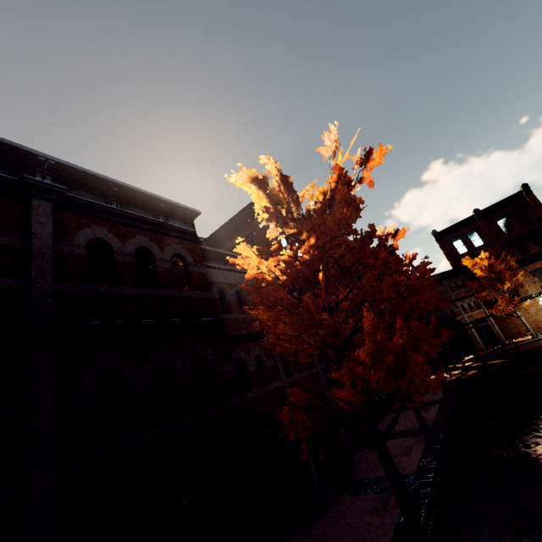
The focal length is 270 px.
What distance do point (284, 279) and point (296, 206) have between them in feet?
7.24

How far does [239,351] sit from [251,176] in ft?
19.7

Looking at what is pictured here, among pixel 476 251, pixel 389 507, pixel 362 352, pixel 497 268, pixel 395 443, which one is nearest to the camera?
pixel 362 352

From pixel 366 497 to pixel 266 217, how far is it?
9.81 meters

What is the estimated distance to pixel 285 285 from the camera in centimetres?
696

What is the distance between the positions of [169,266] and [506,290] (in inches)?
1373

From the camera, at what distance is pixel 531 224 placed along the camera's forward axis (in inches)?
1220

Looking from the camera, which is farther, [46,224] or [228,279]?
[228,279]

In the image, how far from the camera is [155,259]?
6758 mm

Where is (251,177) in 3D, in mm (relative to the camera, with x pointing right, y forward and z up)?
(-591, 8047, 2779)

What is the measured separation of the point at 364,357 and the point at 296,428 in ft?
7.64

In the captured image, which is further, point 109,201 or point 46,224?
point 109,201

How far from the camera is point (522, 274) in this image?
30766 millimetres

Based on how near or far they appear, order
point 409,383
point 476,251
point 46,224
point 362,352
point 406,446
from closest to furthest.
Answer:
point 46,224 → point 362,352 → point 409,383 → point 406,446 → point 476,251

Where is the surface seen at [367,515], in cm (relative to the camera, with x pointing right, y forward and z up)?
(282, 795, -717)

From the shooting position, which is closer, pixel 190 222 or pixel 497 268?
pixel 190 222

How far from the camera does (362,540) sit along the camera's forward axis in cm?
696

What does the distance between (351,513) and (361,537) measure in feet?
4.19

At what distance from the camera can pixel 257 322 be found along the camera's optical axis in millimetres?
7977

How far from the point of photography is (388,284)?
6.89 m

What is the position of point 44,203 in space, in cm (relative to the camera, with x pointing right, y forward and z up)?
(-433, 518, 129)

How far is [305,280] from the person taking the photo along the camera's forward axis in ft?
23.8

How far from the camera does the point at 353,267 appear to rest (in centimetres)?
790
